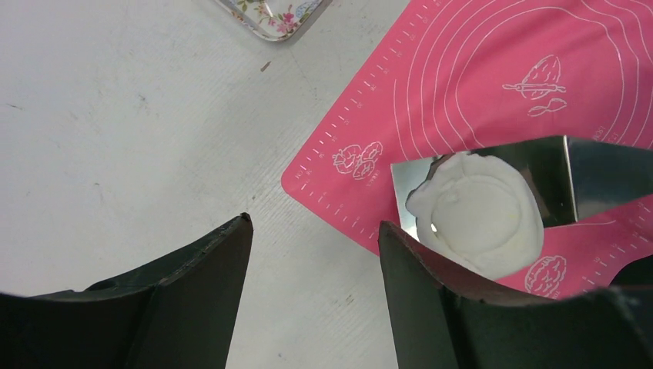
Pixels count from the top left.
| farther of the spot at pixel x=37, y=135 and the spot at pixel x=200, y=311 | The spot at pixel x=37, y=135 |
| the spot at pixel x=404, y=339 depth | 10 centimeters |
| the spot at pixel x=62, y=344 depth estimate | 5 centimeters |
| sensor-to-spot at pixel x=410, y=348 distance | 9 centimeters |
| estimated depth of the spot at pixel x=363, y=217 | 31 centimeters |
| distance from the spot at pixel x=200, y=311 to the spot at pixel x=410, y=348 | 6 centimeters |
